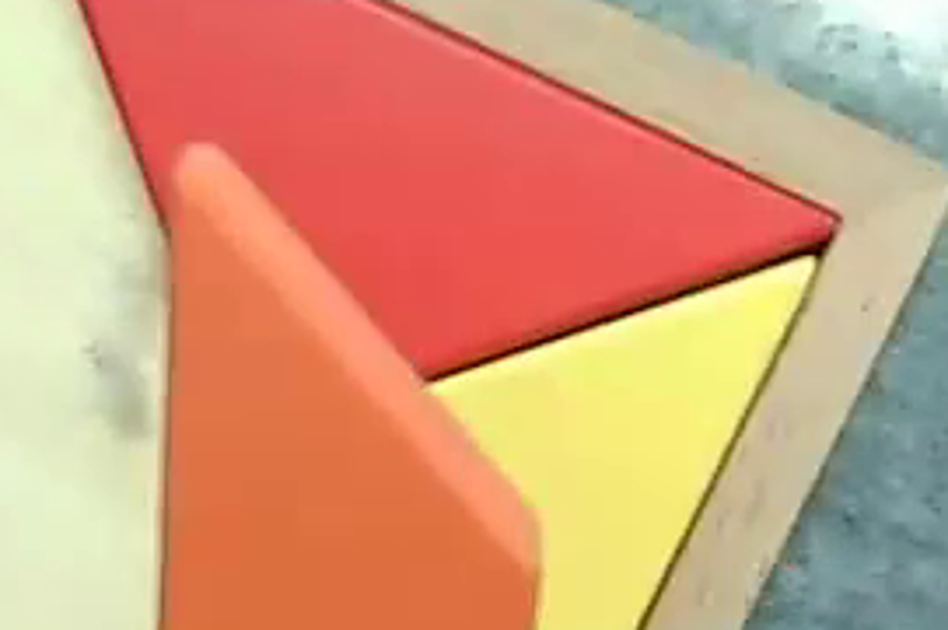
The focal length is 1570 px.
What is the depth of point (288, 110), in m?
0.16
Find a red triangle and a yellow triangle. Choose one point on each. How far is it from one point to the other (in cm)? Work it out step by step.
Red triangle: pixel (487, 208), depth: about 16.3 cm
Yellow triangle: pixel (613, 418), depth: about 16.4 cm
Offset across the image: about 2.5 cm
Depth offset = 16.4 - 16.3 = 0.1 cm
Total distance = sqrt(offset across the image^2 + depth offset^2) = sqrt(2.5^2 + 0.1^2) = 2.5 cm
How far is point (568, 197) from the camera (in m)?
0.16
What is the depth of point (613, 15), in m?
0.16
